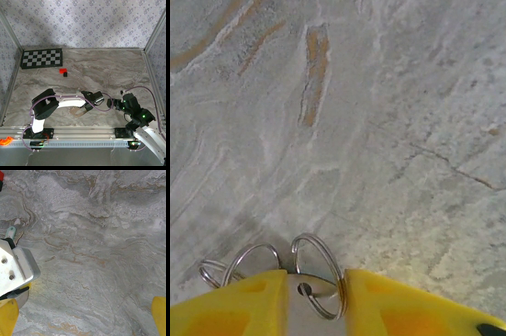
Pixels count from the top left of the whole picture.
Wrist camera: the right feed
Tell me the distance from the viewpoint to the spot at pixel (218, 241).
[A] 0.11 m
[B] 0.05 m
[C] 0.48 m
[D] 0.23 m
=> A
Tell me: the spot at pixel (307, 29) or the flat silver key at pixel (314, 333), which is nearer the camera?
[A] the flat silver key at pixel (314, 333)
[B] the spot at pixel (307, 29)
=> B
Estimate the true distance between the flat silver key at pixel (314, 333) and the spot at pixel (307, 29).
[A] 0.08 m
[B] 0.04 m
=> A
